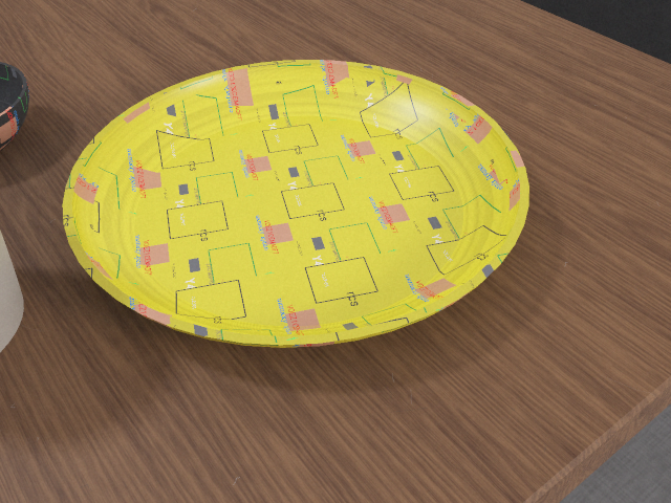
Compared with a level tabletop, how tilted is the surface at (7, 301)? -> 86 degrees
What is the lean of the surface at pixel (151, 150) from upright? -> 54 degrees
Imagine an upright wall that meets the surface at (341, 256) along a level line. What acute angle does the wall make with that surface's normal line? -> 0 degrees
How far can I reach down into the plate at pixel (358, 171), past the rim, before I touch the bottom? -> 0.9 in
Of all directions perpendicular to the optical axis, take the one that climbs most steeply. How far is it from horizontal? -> 47 degrees
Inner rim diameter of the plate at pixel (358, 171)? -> 8.4 in
